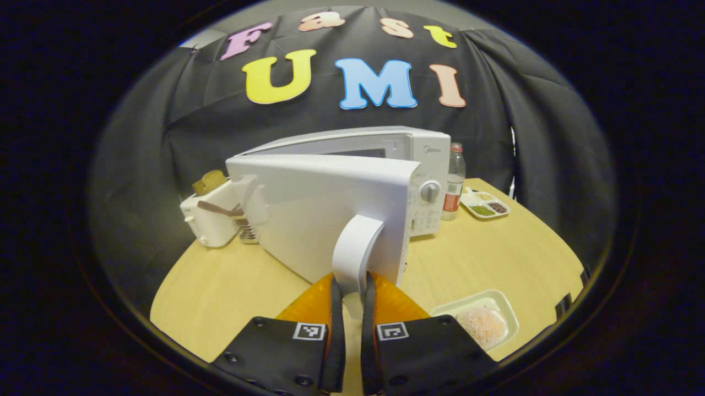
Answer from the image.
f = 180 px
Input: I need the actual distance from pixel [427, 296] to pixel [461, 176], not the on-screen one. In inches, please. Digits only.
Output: 12.6
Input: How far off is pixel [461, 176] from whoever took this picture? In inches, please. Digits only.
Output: 14.6
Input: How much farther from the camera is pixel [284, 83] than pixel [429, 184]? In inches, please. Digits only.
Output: 9.6
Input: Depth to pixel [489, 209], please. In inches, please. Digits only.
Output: 17.0
